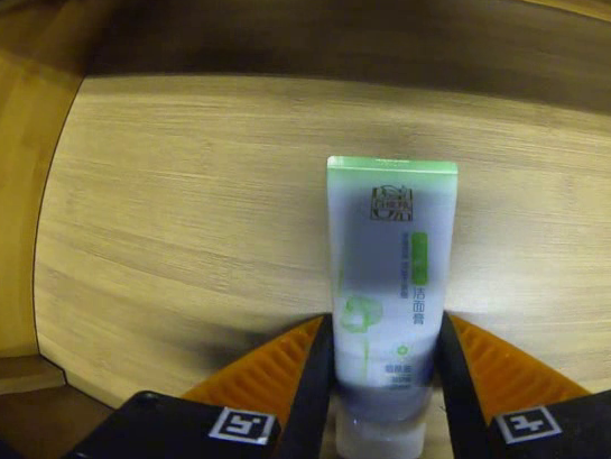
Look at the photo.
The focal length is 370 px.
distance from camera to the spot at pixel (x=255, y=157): 0.17 metres
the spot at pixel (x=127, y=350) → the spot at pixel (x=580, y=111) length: 0.29 metres
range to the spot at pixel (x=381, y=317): 0.12 metres
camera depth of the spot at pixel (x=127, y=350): 0.18 metres
